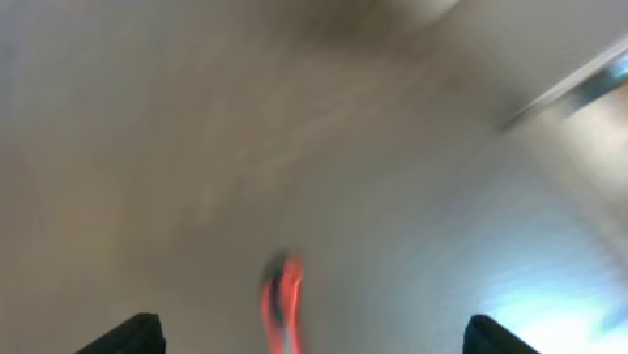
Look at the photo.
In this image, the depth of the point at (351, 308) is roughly 0.337 meters.
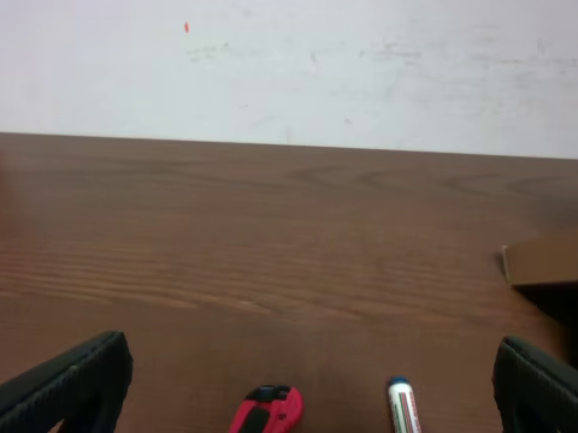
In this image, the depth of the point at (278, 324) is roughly 0.314 meters.
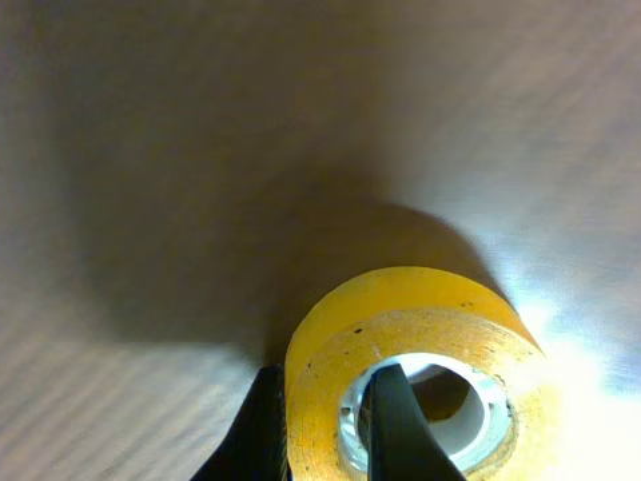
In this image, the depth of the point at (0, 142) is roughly 0.081 meters.
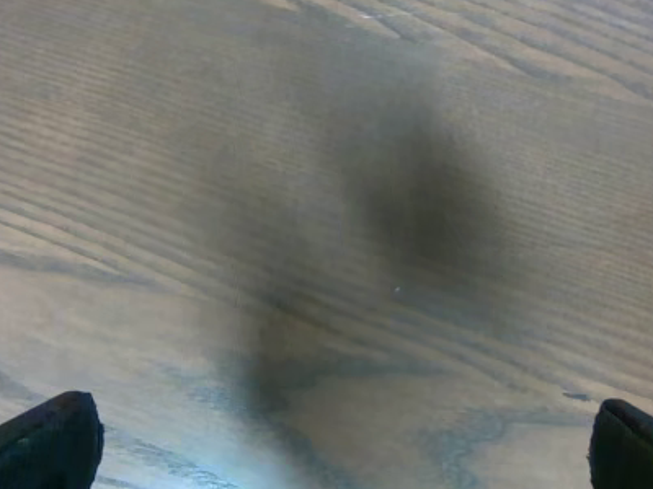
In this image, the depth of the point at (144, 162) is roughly 0.279 meters.
